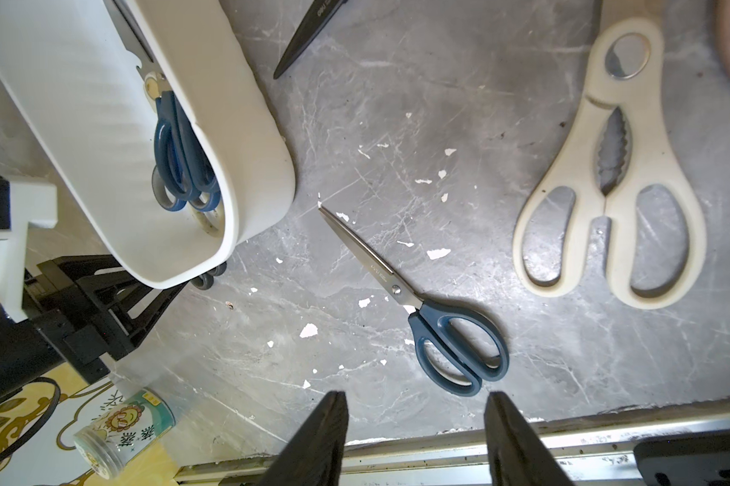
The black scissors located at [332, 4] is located 0.190 m from the end effector's fingertips.
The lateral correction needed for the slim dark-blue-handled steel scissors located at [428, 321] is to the right.
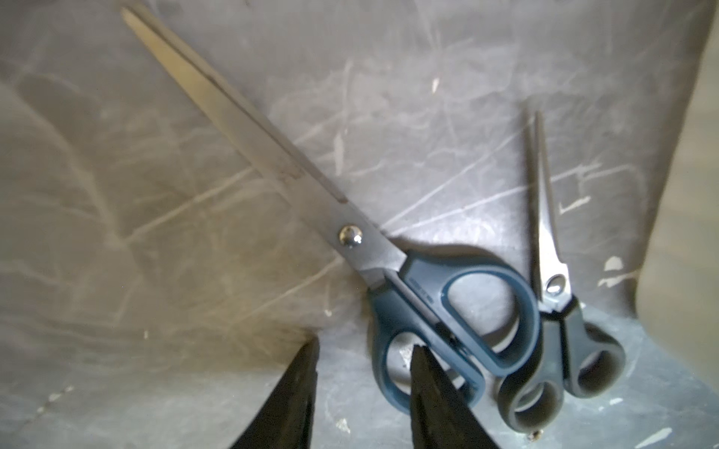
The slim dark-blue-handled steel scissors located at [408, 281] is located 0.036 m from the end effector's fingertips.
